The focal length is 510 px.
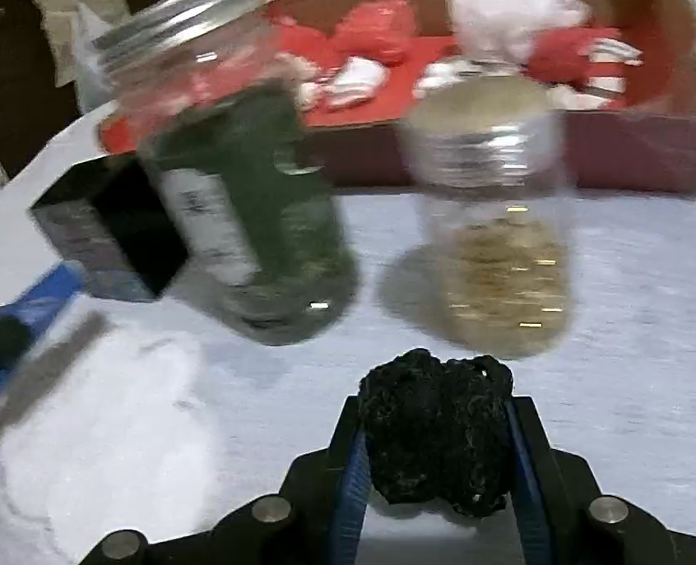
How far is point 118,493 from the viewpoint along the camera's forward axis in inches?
6.35

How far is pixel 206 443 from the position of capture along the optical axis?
0.546 feet

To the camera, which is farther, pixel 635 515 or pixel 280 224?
pixel 280 224

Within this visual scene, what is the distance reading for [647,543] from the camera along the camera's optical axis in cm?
5.9

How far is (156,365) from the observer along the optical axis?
8.14 inches

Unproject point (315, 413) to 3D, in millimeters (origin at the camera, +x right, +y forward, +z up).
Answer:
(-11, 161, -42)

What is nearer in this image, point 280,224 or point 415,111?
point 415,111

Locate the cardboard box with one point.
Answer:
[670,6]

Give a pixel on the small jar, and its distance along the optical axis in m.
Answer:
[498, 219], 0.124 m

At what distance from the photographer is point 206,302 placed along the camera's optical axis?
22.7cm

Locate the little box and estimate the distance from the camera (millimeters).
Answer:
(111,227), 219 millimeters

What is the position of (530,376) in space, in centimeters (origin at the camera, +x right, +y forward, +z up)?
(5.4, 14.4, -2.9)

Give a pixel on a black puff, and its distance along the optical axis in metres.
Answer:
[436, 442], 0.100 metres

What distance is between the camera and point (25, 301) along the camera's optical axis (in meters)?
0.20

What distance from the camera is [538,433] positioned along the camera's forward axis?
0.09 m

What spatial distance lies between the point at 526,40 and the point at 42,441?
357mm

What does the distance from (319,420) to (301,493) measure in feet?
0.24

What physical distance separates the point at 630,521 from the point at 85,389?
0.22 meters

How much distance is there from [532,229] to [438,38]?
359 mm

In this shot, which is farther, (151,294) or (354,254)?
(151,294)

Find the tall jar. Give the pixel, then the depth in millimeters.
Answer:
(249, 186), 152 millimeters

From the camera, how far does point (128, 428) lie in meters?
0.18
